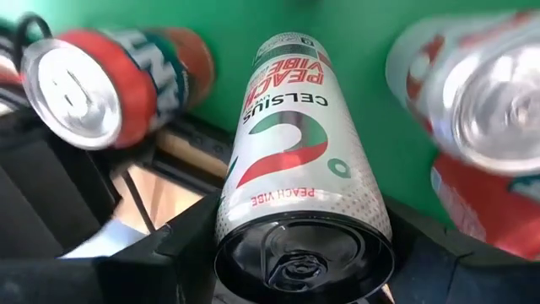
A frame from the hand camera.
To bring the silver-and-red can @ column 111, row 81 to the horizontal middle of the image, push it to the right.
Pushing the silver-and-red can @ column 111, row 81 to the soda can @ column 305, row 231 moves it, in depth from the camera, closer
From the camera's view, relative to the soda can @ column 305, row 231, the silver-and-red can @ column 111, row 81 is on the left.
The photo shows the red can @ column 490, row 202, relative to the silver-and-red can @ column 111, row 81, on the right.
For the soda can @ column 305, row 231 versus the silver-and-red can @ column 111, row 81 in the camera frame, the vertical direction is down.
depth from camera, the red can @ column 490, row 202 vs the soda can @ column 305, row 231: farther
The vertical direction in the picture that takes the red can @ column 490, row 202 to the silver-and-red can @ column 111, row 81 is up.
